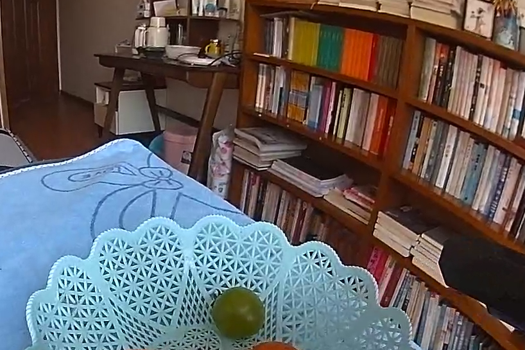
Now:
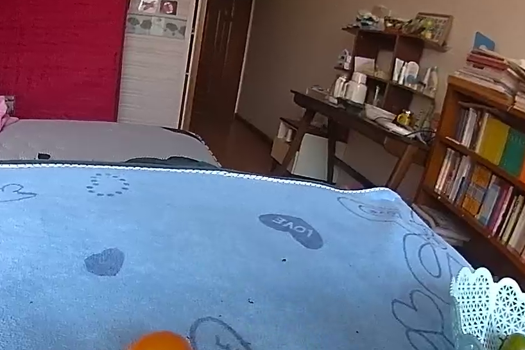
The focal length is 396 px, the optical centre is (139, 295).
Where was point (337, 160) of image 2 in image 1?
[159, 108]
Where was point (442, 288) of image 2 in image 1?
hidden
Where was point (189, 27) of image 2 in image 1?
out of view
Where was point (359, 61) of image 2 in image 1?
[158, 6]
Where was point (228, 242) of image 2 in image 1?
out of view
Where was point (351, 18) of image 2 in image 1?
out of view
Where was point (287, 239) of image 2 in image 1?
out of view
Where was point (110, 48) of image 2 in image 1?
out of view
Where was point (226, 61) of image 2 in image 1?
[40, 42]
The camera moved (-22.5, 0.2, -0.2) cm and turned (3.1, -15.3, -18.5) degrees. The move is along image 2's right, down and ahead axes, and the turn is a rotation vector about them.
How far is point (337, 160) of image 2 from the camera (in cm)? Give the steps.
Same point in image 1: (159, 108)
Lens distortion: too large to triangulate
Depth ~ 252.5 cm
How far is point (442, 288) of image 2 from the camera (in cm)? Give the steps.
Same point in image 1: hidden, so can't triangulate
Depth ~ 34.0 cm
